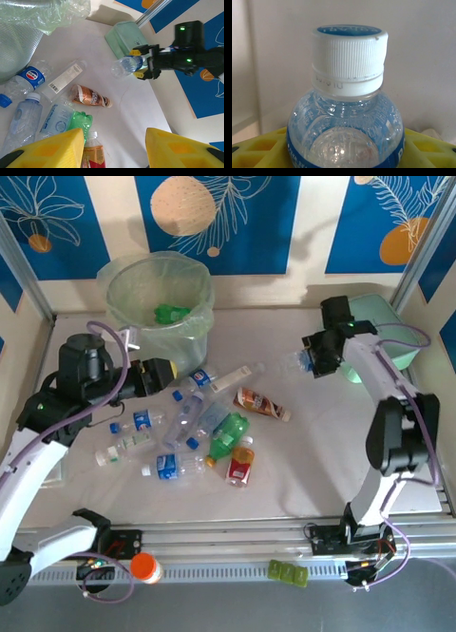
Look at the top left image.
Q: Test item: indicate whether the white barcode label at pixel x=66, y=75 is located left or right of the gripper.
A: To grasp the white barcode label at pixel x=66, y=75, the jaws have to slide left.
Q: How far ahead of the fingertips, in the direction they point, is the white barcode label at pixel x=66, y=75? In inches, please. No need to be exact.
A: Ignoring sideways offset, the white barcode label at pixel x=66, y=75 is ahead of the fingertips along the gripper's pointing direction by 12 inches.
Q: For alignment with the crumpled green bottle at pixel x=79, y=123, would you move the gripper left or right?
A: In this image, the crumpled green bottle at pixel x=79, y=123 sits on the gripper's left.
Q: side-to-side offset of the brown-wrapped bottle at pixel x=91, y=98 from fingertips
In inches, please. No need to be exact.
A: Compared with the fingertips, the brown-wrapped bottle at pixel x=91, y=98 sits off to the side by 3 inches to the left.
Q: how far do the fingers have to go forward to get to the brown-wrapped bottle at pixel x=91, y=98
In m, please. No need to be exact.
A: The forward distance from the fingertips along the approach axis to the brown-wrapped bottle at pixel x=91, y=98 is 0.30 metres.
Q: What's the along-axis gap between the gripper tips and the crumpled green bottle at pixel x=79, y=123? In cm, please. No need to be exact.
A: The fingertips would draw even with the crumpled green bottle at pixel x=79, y=123 after a forward move of 22 centimetres.
